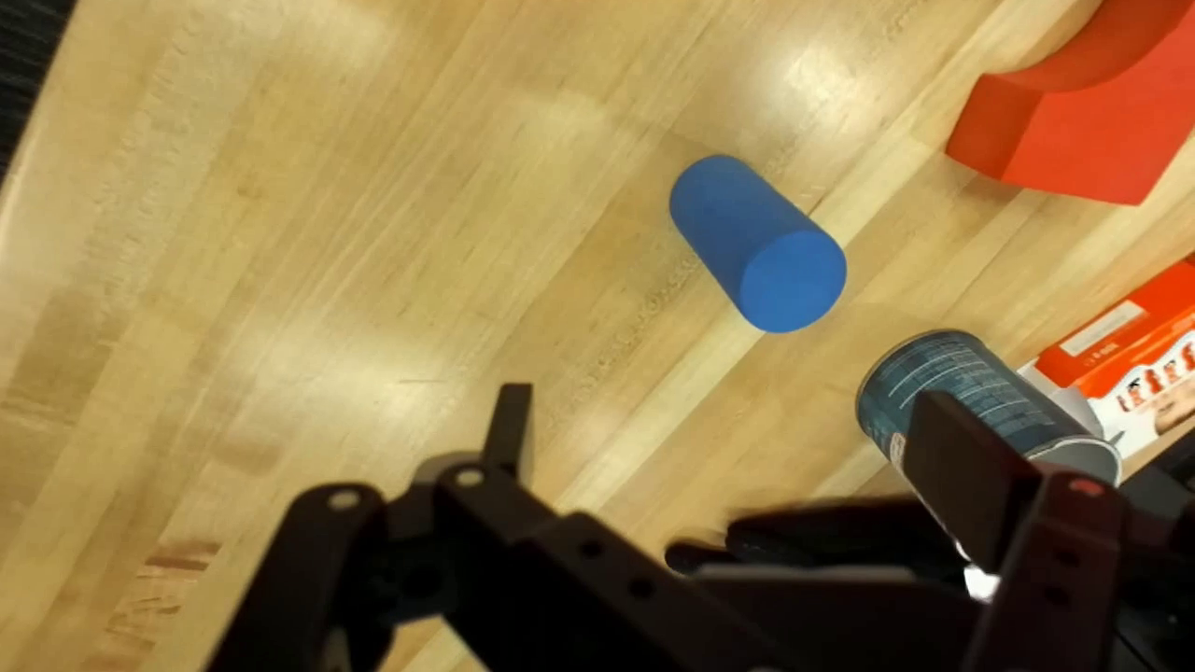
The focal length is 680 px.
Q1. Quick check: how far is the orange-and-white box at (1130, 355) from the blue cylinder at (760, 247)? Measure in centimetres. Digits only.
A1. 25.3

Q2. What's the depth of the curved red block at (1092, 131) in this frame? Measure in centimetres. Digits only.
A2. 25.6

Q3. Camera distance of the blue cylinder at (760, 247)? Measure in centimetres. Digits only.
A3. 21.6

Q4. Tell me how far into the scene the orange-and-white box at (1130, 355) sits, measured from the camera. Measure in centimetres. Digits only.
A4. 34.3

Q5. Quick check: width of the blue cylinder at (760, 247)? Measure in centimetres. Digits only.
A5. 3.5

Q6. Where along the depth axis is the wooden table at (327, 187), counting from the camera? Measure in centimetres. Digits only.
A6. 25.5

